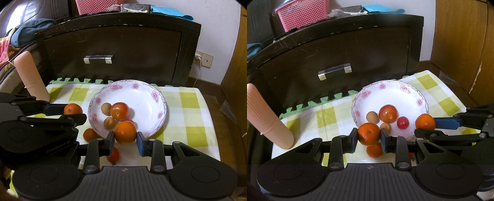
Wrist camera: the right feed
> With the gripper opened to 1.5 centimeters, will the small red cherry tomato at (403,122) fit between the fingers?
No
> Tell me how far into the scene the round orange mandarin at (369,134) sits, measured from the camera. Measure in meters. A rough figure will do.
It's 0.14 meters away.
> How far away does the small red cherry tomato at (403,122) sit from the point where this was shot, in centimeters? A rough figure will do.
24 centimeters or so.
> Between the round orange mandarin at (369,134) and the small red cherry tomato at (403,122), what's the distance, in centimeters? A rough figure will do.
Around 12 centimeters.
